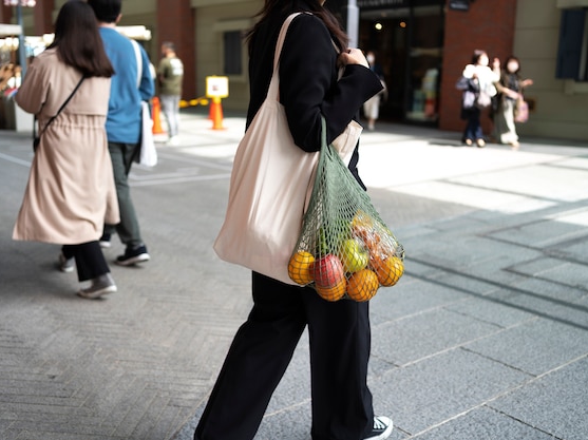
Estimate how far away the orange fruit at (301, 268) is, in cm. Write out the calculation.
Edge pixels: (301, 250), (301, 285)
Actual size ≈ 11.2 cm
Size in the image = 285 - 250 = 35 px
Focal length ≈ 670 px
Depth = focal length × actual size / size in the image = 670 × 11.2 / 35 = 214.4 cm
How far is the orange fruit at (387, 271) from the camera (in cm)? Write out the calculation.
Edge pixels: (389, 256), (389, 287)
Actual size ≈ 9.9 cm
Size in the image = 287 - 256 = 31 px
Depth = focal length × actual size / size in the image = 670 × 9.9 / 31 = 214.0 cm
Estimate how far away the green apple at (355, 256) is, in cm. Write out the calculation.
Edge pixels: (352, 238), (352, 273)
Actual size ≈ 11.4 cm
Size in the image = 273 - 238 = 35 px
Depth = focal length × actual size / size in the image = 670 × 11.4 / 35 = 218.2 cm
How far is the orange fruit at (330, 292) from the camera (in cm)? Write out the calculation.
Edge pixels: (315, 290), (346, 280)
Actual size ≈ 10.2 cm
Size in the image = √((346 - 315)² + (290 - 280)²) = 33 px
Depth = focal length × actual size / size in the image = 670 × 10.2 / 33 = 207.1 cm
